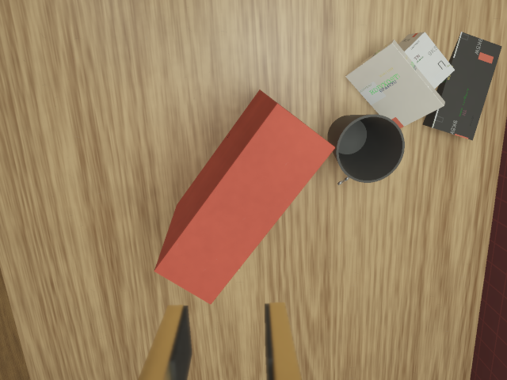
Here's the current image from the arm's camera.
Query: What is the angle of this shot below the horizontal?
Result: about 72 deg
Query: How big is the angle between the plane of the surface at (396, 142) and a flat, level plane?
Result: about 82 deg
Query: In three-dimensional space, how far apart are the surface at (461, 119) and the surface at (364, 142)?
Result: about 13.9 cm
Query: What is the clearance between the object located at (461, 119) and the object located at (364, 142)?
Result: about 7.9 cm
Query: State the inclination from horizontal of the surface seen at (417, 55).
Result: about 0 deg
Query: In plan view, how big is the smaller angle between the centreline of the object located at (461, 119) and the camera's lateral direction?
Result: about 73 deg
